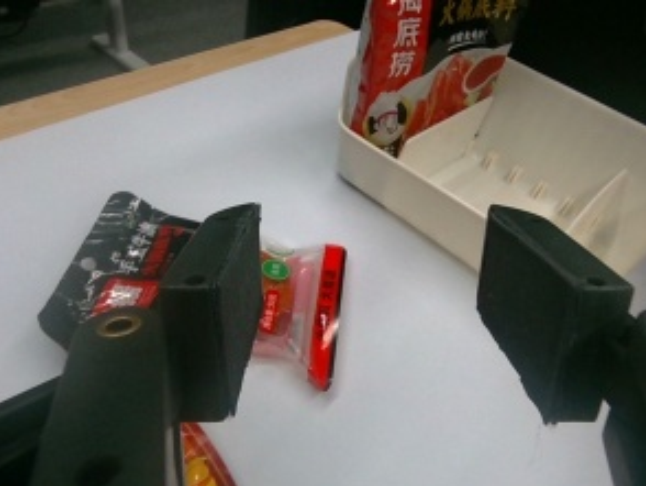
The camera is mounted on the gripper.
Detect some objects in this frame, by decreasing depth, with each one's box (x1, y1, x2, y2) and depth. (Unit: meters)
- red clear snack packet: [345, 0, 527, 156], 0.323 m
- red clear snack packet: [253, 242, 347, 391], 0.286 m
- black snack packet: [37, 191, 200, 350], 0.279 m

